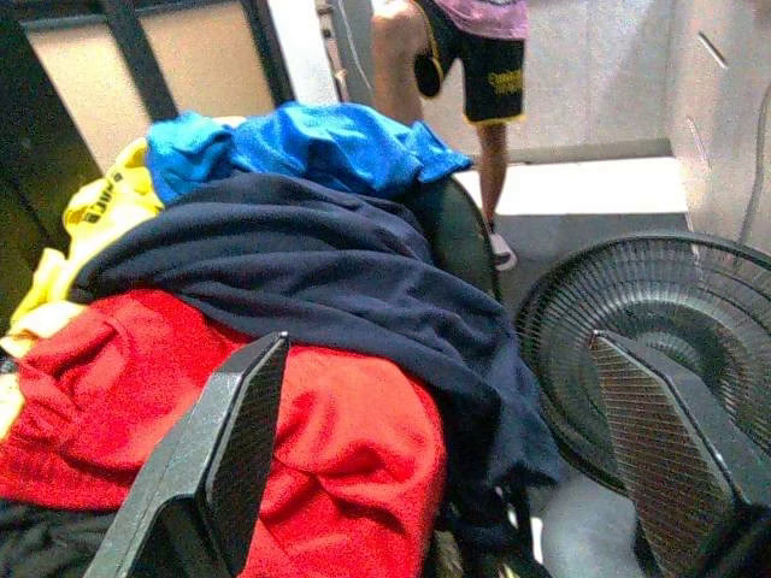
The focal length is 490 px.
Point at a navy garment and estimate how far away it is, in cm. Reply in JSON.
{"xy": [266, 252], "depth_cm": 36.0}
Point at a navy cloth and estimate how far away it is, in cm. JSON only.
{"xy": [343, 147], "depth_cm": 46.1}
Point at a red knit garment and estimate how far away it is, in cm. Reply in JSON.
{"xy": [352, 499], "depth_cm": 24.4}
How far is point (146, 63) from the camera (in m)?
0.919
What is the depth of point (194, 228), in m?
0.371
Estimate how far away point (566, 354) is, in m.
0.580
